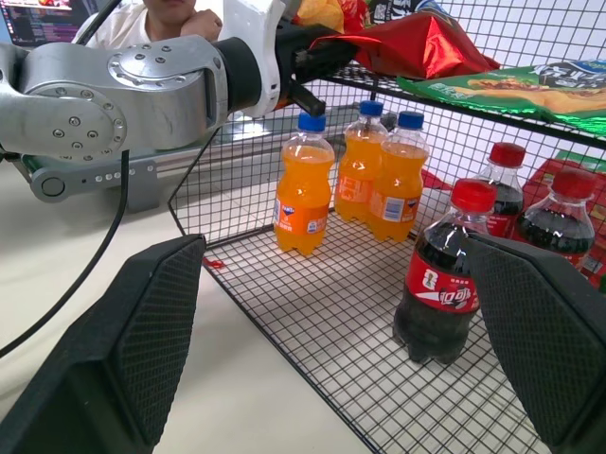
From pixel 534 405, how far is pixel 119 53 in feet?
0.802

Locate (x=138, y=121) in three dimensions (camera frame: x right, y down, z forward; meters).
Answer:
(-0.093, -0.059, 0.213)

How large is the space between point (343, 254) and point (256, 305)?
136 millimetres

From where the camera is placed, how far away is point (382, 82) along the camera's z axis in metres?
0.294

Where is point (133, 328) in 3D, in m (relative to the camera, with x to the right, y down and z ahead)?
(-0.028, 0.017, 0.062)

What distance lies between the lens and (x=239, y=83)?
247 mm

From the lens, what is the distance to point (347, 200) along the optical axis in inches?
19.73

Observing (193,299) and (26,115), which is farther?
(26,115)

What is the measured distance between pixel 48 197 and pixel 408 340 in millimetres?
404

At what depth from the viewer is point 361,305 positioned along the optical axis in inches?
14.75

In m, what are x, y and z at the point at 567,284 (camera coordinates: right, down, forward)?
(0.049, 0.011, 0.068)

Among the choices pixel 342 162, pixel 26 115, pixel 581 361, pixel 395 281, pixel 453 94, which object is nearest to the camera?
pixel 581 361

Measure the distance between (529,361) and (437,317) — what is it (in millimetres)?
225

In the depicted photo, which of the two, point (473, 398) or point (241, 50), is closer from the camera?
point (241, 50)

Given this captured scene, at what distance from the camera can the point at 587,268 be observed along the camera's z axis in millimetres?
395

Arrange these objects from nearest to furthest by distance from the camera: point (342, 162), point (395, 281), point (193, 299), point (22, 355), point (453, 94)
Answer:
point (193, 299)
point (453, 94)
point (22, 355)
point (395, 281)
point (342, 162)

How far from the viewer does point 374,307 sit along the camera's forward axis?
0.372 m

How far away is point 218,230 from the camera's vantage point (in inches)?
18.44

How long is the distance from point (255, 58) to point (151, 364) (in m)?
0.227

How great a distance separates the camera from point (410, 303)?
0.981 feet

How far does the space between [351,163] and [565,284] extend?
0.423m

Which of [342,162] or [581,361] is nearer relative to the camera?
[581,361]

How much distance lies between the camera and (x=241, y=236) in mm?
461
